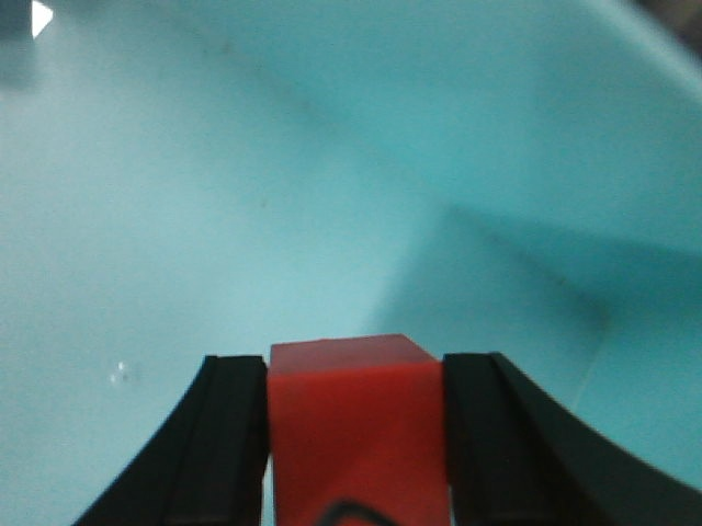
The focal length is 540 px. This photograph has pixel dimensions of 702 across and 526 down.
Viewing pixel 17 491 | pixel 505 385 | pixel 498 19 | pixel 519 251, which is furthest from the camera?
pixel 519 251

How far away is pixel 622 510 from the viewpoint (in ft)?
0.198

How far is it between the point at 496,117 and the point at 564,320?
0.101 m

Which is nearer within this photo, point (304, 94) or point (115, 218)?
point (115, 218)

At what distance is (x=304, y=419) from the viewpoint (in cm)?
9.5

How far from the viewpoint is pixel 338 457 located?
0.316 ft

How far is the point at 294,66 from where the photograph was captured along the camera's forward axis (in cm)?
19.5

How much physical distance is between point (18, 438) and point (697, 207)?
0.711 ft

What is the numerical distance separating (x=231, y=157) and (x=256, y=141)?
0.035 feet

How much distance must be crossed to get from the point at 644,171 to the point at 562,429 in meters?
0.103

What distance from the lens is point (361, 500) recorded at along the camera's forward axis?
9.5 centimetres

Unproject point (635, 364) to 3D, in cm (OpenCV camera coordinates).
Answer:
(10.8, 4.6, 20.7)

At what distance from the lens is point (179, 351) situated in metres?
0.186

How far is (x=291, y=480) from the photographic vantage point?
0.095 meters

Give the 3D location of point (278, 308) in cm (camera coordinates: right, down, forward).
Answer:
(-2.6, 2.3, 19.5)

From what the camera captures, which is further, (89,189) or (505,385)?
(89,189)

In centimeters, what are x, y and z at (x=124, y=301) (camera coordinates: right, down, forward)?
(-7.6, 1.9, 18.4)

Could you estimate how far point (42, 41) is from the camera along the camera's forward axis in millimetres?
185

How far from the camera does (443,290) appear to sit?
0.212 meters

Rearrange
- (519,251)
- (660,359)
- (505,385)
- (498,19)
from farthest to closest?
(519,251) > (660,359) > (498,19) > (505,385)

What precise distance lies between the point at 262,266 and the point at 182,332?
0.035 meters

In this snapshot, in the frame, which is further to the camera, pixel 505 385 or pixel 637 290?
pixel 637 290

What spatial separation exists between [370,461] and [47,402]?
0.128 metres
